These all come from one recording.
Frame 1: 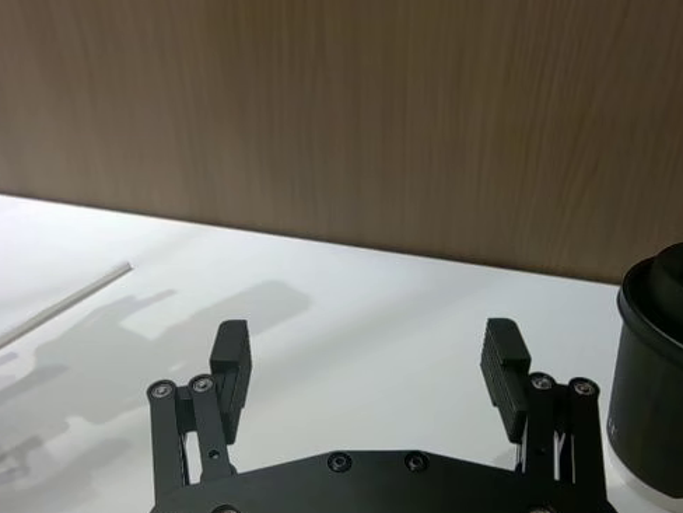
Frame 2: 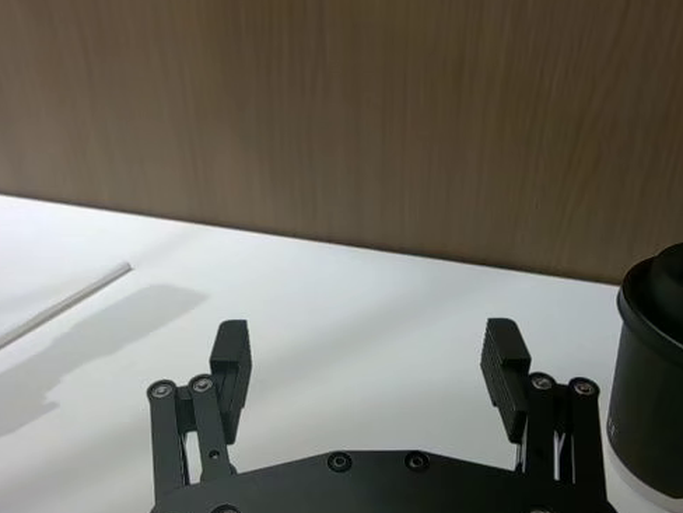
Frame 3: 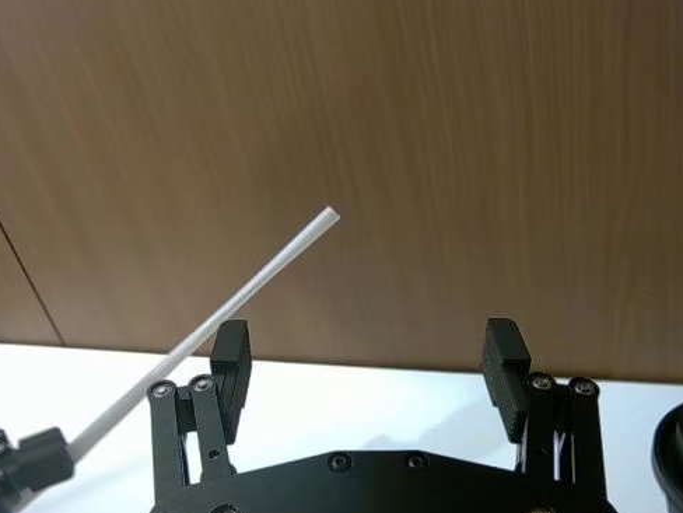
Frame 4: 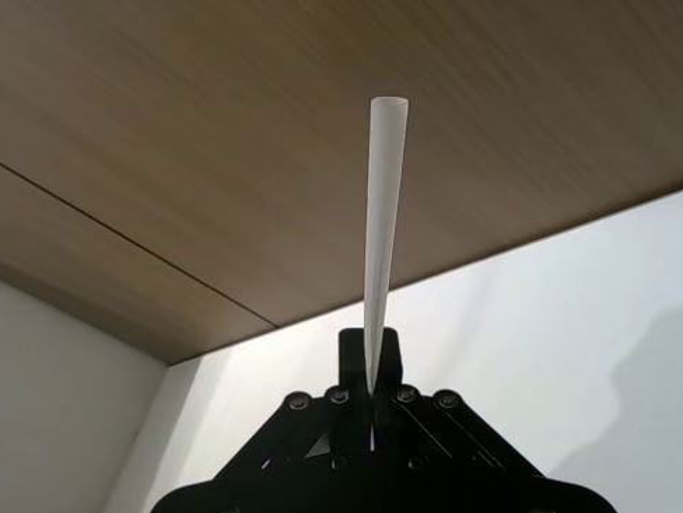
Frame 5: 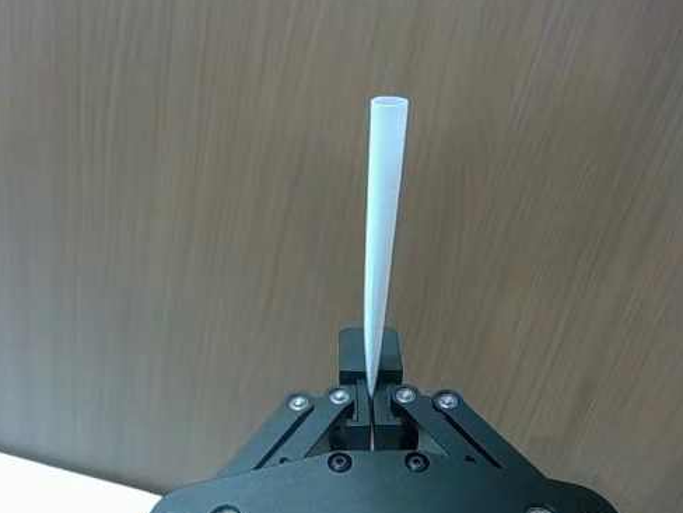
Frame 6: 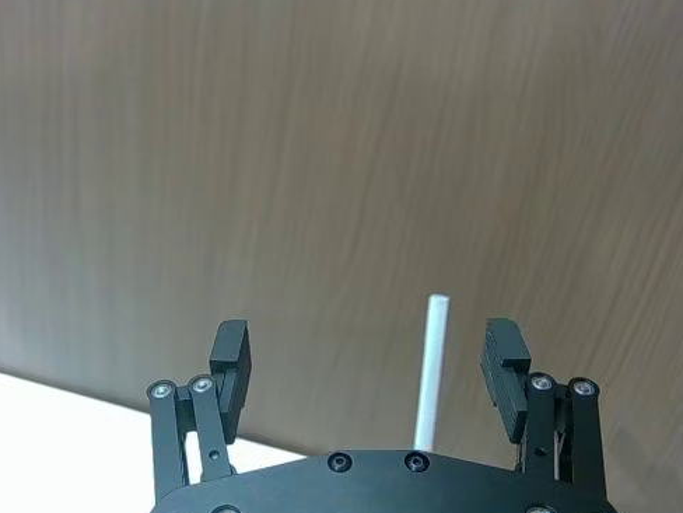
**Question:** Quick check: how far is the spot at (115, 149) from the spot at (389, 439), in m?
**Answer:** 0.266

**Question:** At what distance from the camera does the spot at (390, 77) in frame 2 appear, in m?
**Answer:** 0.380

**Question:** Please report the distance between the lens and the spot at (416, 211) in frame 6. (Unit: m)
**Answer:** 0.325

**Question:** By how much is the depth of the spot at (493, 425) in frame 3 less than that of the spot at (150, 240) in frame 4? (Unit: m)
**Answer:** 0.114

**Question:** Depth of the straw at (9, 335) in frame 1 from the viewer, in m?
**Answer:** 0.365

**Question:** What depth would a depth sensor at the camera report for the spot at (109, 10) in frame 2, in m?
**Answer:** 0.423

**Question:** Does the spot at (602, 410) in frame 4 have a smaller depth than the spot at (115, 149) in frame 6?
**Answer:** Yes

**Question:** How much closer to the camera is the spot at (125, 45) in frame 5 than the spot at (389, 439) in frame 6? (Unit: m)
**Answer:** 0.090

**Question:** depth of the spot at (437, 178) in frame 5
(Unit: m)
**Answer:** 0.301

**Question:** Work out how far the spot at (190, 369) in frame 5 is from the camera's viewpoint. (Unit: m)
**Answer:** 0.361

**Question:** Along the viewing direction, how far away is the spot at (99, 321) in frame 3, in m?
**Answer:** 0.626

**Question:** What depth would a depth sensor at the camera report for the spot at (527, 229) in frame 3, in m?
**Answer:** 0.388

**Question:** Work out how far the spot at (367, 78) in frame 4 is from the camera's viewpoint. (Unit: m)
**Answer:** 0.316

